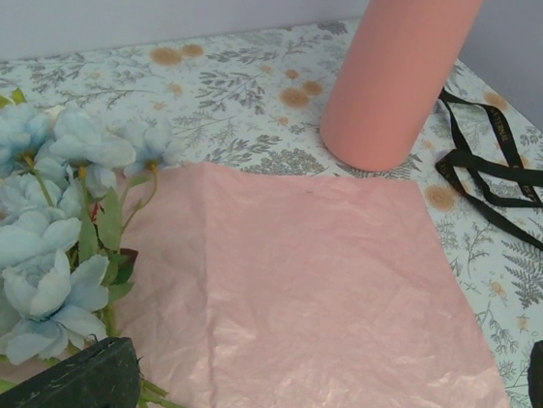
1. pixel (531, 212) further than 80 centimeters from cam
Return JSON.
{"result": false}
2. depth of pixel (337, 94)
Give it in cm. Return JSON.
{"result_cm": 48.4}
3. Pixel (49, 263) is how far from the camera (cm)? Return JSON.
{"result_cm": 30.3}
4. I'm trying to tell which is farther from the camera, pixel (49, 186) or pixel (128, 23). Return JSON.
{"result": "pixel (128, 23)"}
5. Compute the depth of pixel (421, 255) in camera coordinates. Give it in cm. Return JSON.
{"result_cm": 45.1}
6. From pixel (180, 305), how far is pixel (49, 186) (cm)? Return JSON.
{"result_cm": 13.9}
7. what is distance between pixel (49, 263) and pixel (421, 255)
Give it in cm. Return JSON.
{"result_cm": 34.9}
